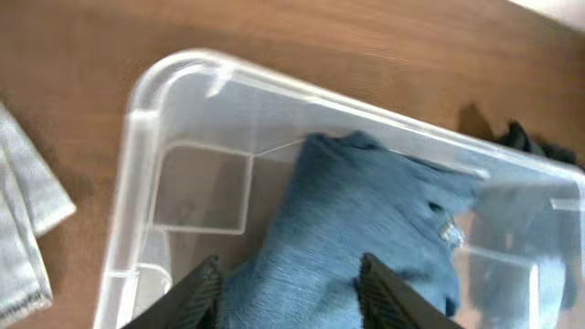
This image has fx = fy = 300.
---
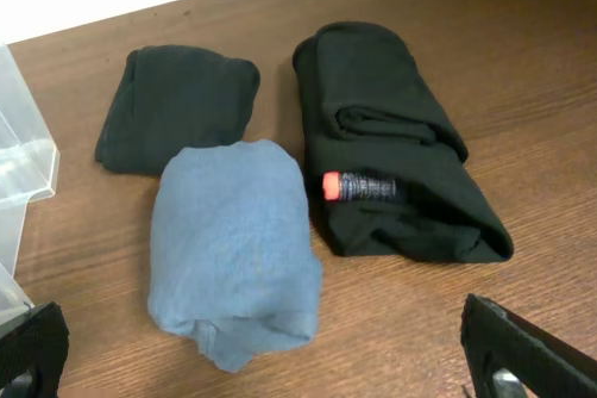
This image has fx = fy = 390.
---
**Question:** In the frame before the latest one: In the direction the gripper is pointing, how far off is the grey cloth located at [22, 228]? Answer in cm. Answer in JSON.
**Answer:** {"result_cm": 8.0}

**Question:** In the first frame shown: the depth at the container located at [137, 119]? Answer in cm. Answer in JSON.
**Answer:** {"result_cm": 10.8}

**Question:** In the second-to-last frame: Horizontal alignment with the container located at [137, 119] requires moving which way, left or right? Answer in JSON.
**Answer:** {"result": "left"}

